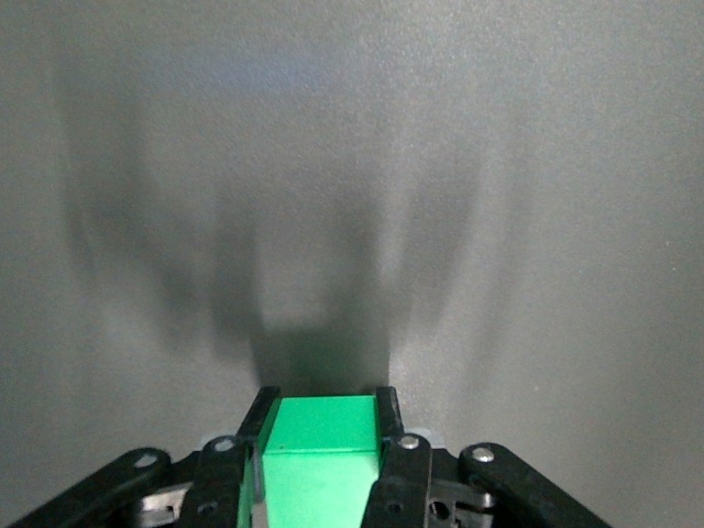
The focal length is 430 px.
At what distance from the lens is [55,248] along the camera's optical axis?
0.484ft

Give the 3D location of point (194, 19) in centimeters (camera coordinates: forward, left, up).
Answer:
(13.0, 5.0, 7.7)

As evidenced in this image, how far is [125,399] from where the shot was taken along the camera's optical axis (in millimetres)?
164

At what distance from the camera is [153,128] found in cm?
13.9

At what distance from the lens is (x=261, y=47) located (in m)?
0.134

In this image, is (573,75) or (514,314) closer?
(573,75)

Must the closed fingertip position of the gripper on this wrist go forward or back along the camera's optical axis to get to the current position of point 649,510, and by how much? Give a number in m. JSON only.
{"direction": "forward", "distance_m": 0.026}

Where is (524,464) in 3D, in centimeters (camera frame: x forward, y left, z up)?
(10.6, -4.2, -4.9)

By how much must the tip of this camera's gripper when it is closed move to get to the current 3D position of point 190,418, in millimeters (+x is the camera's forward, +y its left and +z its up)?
(4, 55, 3)

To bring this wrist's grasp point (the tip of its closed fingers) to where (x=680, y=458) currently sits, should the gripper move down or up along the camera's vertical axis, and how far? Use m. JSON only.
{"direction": "down", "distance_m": 0.020}

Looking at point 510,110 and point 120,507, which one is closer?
point 120,507

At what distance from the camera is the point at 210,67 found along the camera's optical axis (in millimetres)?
135

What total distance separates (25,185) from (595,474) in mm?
248

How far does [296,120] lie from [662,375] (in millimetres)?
175

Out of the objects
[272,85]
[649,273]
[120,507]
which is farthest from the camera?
[649,273]

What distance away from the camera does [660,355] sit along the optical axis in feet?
0.556

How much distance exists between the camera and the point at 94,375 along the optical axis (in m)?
0.161

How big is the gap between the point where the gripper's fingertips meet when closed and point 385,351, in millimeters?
37

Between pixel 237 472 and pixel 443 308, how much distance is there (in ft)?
0.302

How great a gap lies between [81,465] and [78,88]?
0.473ft

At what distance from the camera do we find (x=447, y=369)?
0.167 meters

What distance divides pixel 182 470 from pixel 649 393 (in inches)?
7.02

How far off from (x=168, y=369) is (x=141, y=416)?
0.96 inches

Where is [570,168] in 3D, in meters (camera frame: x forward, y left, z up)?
(0.149, -0.075, 0.035)

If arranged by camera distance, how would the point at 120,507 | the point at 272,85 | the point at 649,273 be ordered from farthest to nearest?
the point at 649,273 → the point at 272,85 → the point at 120,507

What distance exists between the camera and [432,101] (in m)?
0.141
